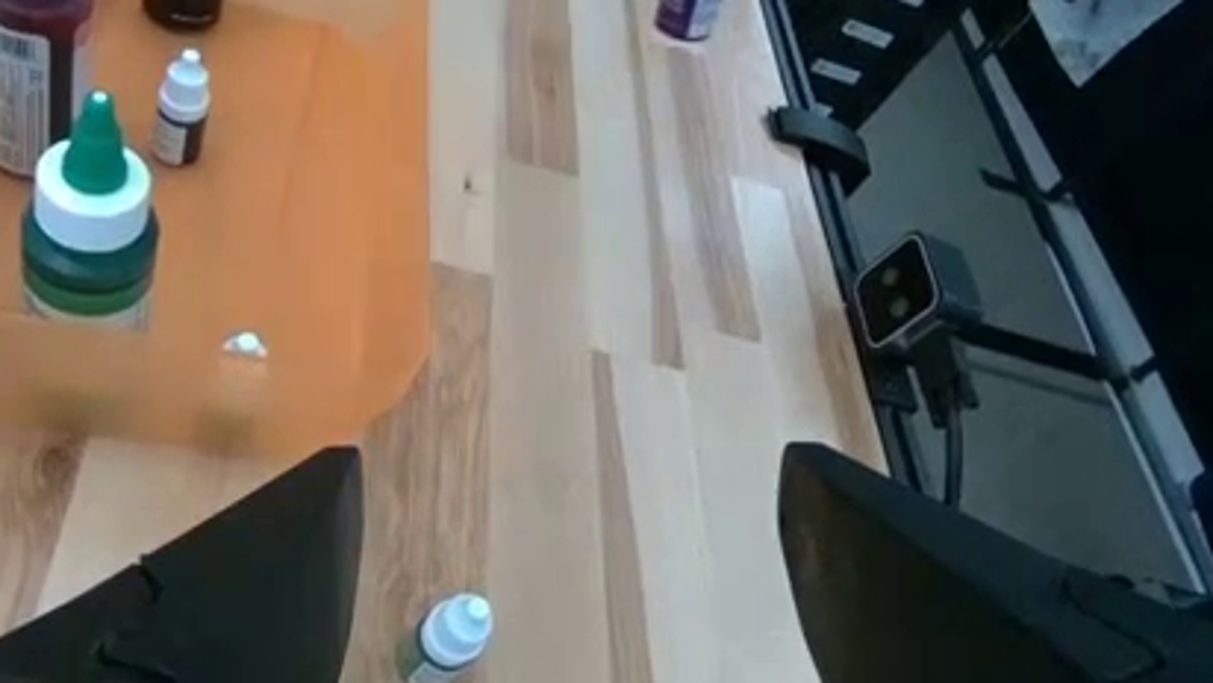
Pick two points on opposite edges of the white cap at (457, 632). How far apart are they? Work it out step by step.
Real size ≈ 2.3 cm
Endpoints: (432, 658), (488, 602)
Size in pixels = √((488 - 432)² + (658 - 602)²) = 79 px
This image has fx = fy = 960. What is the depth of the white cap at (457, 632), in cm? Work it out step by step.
Distance from the camera = focal length × real size / size in pixels = 960 × 2.3 / 79 = 27.9 cm
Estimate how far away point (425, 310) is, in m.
0.29
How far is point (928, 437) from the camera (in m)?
0.43
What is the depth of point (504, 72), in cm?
49.0
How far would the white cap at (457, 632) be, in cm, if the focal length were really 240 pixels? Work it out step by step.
Distance from the camera = focal length × real size / size in pixels = 240 × 2.3 / 79 = 7.0 cm
